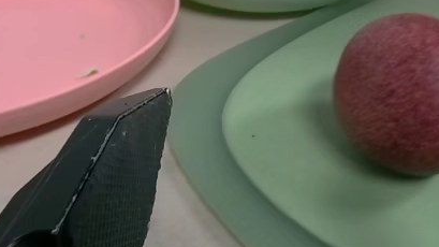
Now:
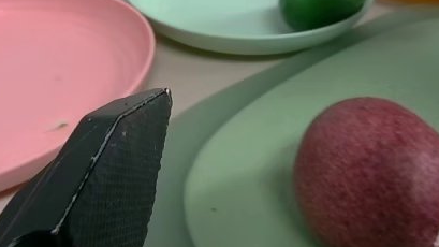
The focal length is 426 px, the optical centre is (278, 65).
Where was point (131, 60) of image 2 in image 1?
[155, 16]
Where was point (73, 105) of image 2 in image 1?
[102, 56]
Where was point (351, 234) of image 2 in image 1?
[401, 130]
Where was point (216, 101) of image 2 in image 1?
[242, 50]
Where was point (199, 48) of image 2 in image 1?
[218, 9]
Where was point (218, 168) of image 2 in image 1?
[253, 102]
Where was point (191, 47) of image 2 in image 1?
[211, 8]
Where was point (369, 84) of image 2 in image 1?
hidden
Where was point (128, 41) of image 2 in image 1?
[150, 0]
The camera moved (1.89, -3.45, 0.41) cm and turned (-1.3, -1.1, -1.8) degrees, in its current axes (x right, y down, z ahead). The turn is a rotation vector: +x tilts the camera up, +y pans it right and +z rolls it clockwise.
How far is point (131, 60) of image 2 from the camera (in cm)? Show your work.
In image 1: (155, 16)
Lens distortion: small
With the camera's turn undone = (155, 16) rotated by (1.3, 1.1, 1.8) degrees = (165, 3)
Shift in y = 3 - 60 = -57 px
Pixels from centre = 3 - 65 = -62 px
Depth = (focal length * move down - pixels from centre * move ahead) / shift = (426 * (-3.45) - (-62) * 0.41) / (-57) = (-1469.7 - (-25.42)) / (-57) = -1444.28 / (-57) = 25.3 cm
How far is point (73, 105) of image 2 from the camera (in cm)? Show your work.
In image 1: (102, 56)
Lens distortion: small
With the camera's turn undone = (102, 56) rotated by (1.3, 1.1, 1.8) degrees = (112, 41)
Shift in y = 41 - 105 = -64 px
Pixels from centre = 41 - 65 = -24 px
Depth = (focal length * move down - pixels from centre * move ahead) / shift = (426 * (-3.45) - (-24) * 0.41) / (-64) = (-1469.7 - (-9.84)) / (-64) = -1459.86 / (-64) = 22.8 cm
